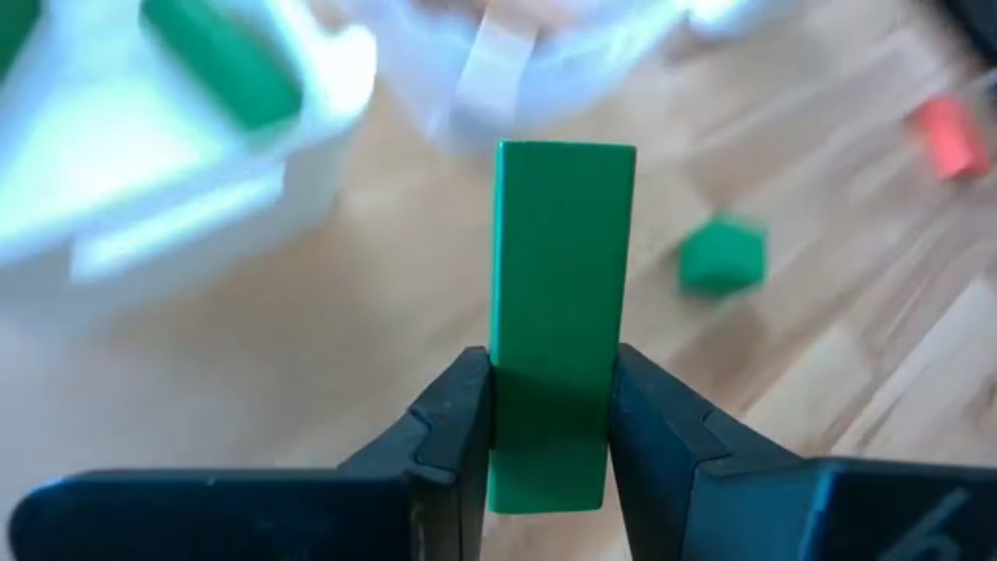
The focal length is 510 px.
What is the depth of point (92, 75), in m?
0.203
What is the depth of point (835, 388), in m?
0.275
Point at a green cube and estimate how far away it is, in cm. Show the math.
Pixel: (722, 254)
Edges: (722, 217), (722, 295)
Size in pixels = 295 - 217 = 78 px
Real size: about 3.9 cm
Depth = focal length * real size / size in pixels = 510 * 3.9 / 78 = 25.5 cm
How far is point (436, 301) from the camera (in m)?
0.221
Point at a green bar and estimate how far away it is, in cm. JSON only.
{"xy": [563, 179], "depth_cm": 8.8}
